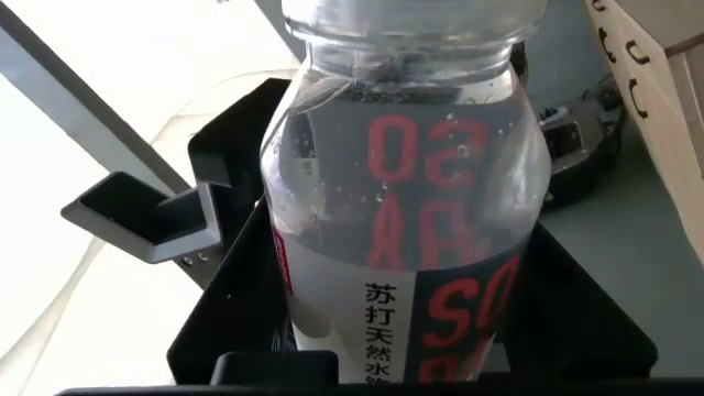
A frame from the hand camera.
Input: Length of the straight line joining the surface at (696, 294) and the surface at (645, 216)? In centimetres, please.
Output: Estimated: 39.6 cm.
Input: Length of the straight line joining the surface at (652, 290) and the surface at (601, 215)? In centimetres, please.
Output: Estimated: 44.7 cm.
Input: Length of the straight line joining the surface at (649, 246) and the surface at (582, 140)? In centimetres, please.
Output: Estimated: 66.4 cm.
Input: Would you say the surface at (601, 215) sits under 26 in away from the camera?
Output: No.
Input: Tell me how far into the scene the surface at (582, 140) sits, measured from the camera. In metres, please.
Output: It's about 1.789 m away.
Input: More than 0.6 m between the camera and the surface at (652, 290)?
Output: Yes.
